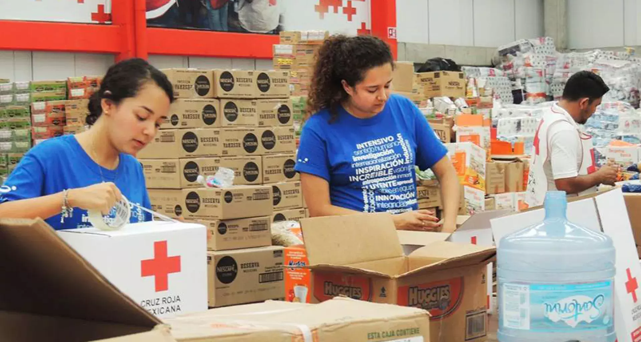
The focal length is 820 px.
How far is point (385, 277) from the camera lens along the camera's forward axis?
169cm

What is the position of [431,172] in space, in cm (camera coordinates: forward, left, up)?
(523, -71, -1)

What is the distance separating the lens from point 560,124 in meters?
3.92

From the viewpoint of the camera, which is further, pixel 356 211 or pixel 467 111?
pixel 467 111

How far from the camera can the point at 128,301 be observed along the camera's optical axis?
938mm

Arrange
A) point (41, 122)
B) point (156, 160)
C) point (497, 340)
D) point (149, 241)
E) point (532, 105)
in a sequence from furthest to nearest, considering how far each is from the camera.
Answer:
1. point (532, 105)
2. point (41, 122)
3. point (156, 160)
4. point (497, 340)
5. point (149, 241)

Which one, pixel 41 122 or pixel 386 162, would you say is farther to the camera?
pixel 41 122

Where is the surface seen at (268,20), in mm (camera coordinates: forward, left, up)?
(9164, 581, 1675)

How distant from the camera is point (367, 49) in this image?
2588 mm

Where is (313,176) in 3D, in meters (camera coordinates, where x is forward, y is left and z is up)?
(2.56, 0.02, -0.02)

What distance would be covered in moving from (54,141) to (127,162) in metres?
0.22

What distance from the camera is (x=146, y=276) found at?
153 cm

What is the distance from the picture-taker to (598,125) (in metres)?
9.81

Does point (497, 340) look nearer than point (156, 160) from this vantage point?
Yes

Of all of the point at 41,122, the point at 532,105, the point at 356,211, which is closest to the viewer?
the point at 356,211

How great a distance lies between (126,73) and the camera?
2078mm

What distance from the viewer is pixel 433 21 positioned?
11539 millimetres

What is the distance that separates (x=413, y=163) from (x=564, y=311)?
1252mm

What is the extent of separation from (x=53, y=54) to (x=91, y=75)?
0.39 metres

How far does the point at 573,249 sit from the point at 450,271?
268mm

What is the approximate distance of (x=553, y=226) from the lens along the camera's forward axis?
65.1 inches

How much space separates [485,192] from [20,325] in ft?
18.2

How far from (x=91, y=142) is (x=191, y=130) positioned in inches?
138
